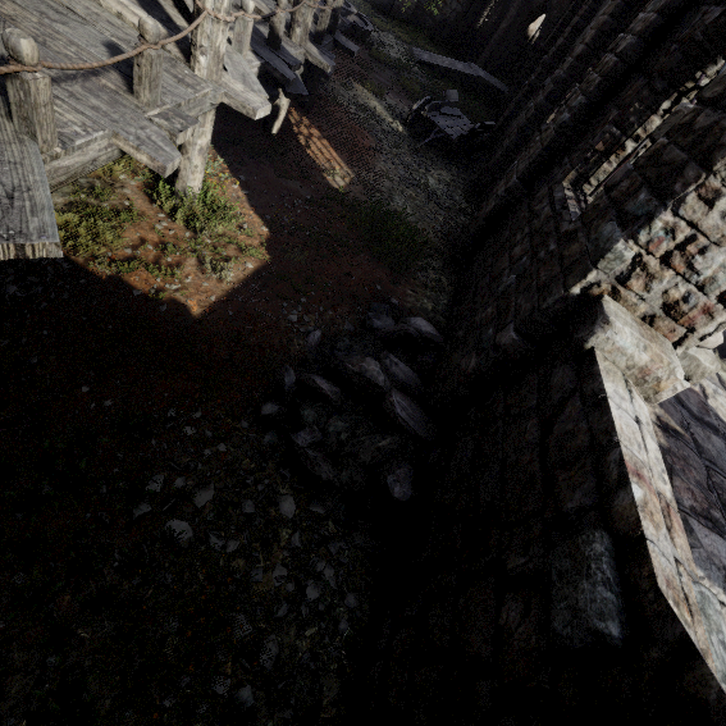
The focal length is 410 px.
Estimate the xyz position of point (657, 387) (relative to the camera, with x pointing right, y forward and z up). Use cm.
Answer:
(265, 382, -21)

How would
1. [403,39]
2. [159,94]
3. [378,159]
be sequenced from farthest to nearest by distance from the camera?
1. [403,39]
2. [378,159]
3. [159,94]

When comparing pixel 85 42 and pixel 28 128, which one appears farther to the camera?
pixel 85 42

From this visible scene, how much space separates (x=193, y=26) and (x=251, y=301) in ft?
11.1

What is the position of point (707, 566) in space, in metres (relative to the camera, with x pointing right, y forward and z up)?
(3.44, 4.34, -2.03)

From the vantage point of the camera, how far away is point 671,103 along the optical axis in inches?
232

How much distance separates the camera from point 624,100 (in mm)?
6470

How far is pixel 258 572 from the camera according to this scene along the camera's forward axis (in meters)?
4.11

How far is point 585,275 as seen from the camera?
154 inches

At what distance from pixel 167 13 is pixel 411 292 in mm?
6027

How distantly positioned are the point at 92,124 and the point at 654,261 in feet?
17.2

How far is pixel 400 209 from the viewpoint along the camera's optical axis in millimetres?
10258

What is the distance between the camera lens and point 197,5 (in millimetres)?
4582

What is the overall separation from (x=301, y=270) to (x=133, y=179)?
312 cm

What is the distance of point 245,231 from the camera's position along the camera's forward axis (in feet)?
22.8

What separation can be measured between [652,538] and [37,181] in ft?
15.4

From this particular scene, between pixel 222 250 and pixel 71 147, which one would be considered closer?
pixel 71 147

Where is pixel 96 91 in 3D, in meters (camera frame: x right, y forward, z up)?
(-2.68, 3.91, 2.73)

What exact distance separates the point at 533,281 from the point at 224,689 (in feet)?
16.5

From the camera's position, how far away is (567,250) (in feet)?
14.8

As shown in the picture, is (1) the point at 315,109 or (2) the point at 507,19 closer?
(1) the point at 315,109

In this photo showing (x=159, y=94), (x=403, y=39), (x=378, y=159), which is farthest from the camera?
(x=403, y=39)

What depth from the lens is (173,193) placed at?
6.32 metres
